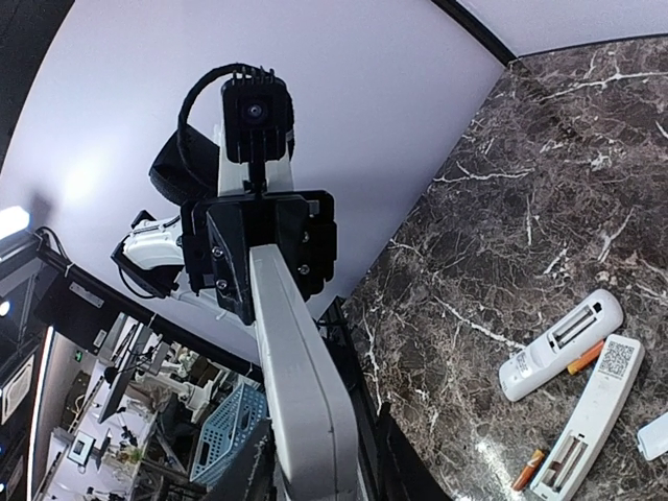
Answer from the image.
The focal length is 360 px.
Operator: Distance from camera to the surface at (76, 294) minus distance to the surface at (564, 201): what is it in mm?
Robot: 468 millimeters
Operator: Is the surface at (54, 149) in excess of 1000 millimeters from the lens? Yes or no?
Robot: no
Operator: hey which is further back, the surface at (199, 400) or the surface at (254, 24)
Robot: the surface at (199, 400)
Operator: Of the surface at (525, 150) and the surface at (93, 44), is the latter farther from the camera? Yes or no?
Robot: yes
